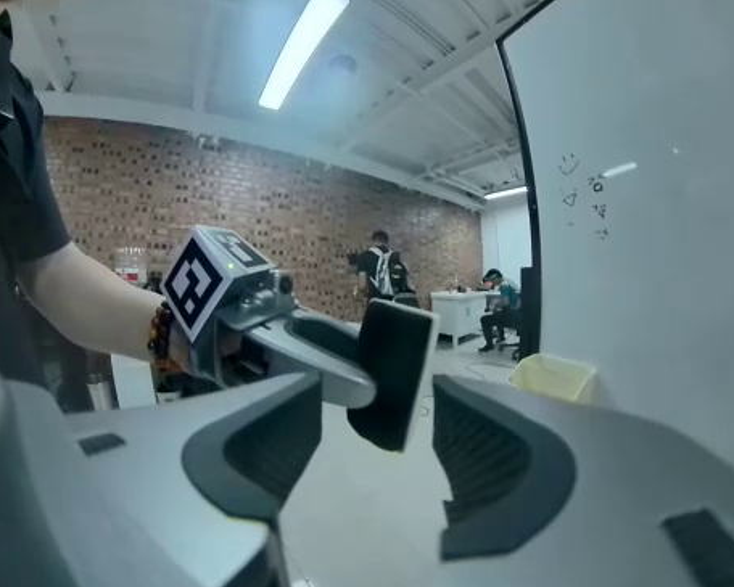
Query: Find the eraser and give the pixel.
Result: (391, 373)
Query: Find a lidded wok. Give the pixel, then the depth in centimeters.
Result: not found
